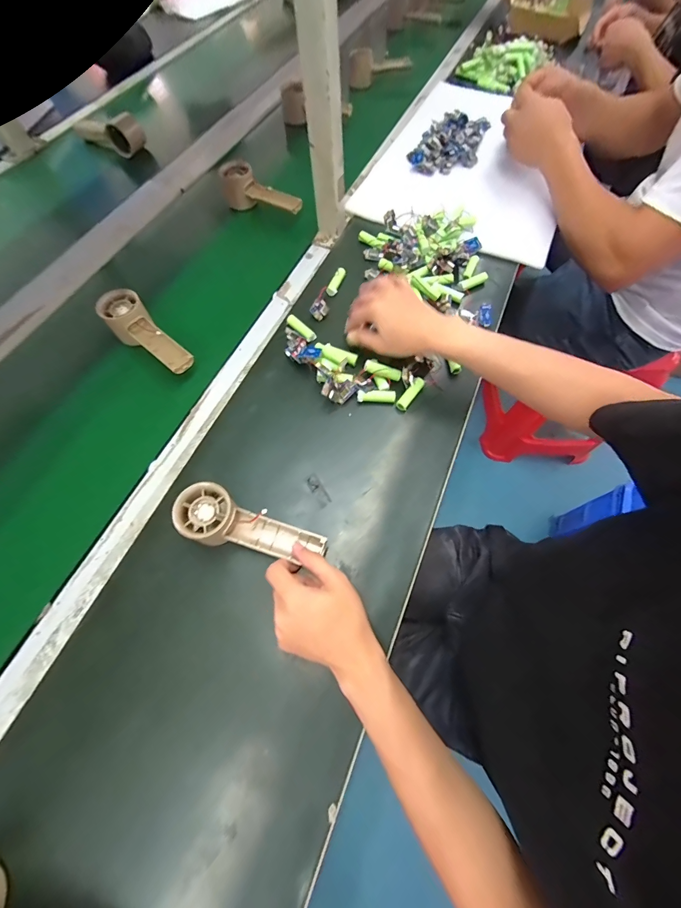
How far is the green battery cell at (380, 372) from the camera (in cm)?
45.7
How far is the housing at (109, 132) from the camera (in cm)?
72.9
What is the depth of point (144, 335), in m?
0.46
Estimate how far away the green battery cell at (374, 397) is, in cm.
46.2
